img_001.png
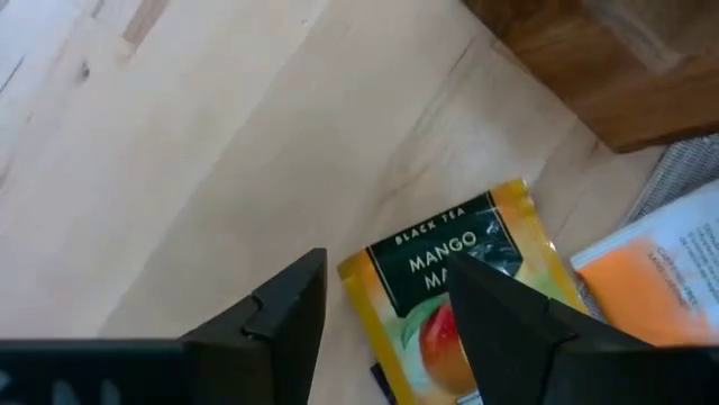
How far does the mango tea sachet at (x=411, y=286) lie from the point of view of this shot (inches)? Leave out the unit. 4.4
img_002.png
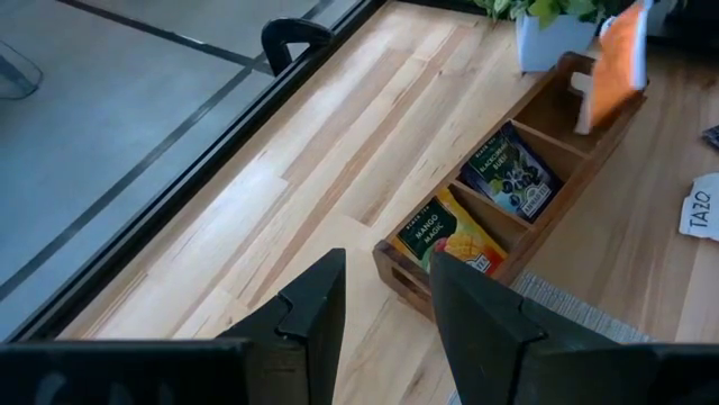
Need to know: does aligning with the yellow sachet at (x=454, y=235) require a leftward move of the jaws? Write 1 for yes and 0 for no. 0
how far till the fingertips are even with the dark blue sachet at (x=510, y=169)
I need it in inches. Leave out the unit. 7.2
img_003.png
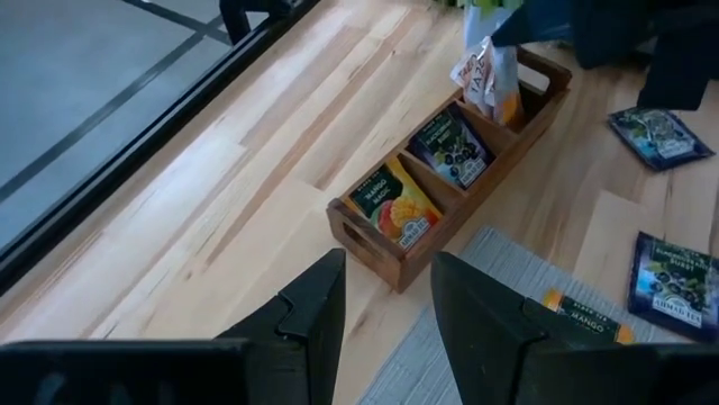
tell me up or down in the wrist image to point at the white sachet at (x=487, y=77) up
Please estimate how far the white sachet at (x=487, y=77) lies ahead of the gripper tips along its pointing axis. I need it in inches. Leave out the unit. 9.2
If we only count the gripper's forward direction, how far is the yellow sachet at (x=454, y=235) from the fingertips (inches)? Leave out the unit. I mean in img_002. 5.6
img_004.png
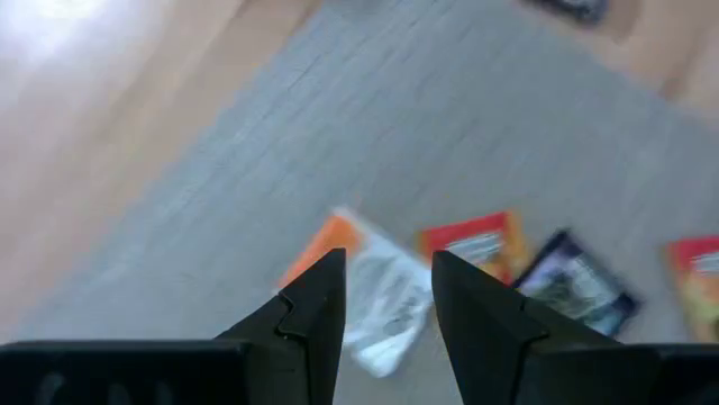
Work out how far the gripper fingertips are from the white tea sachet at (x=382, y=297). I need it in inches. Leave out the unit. 4.5
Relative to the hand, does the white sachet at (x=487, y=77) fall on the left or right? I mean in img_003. right
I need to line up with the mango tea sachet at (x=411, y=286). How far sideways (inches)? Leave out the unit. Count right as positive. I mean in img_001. 0.2
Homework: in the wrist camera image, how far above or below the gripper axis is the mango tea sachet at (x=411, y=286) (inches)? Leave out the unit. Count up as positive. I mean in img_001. -0.2
